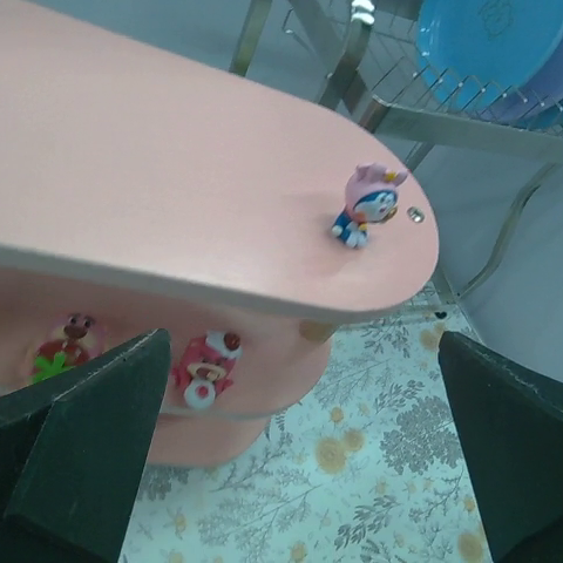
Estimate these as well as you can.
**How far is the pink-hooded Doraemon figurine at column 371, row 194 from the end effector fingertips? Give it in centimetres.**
11.9

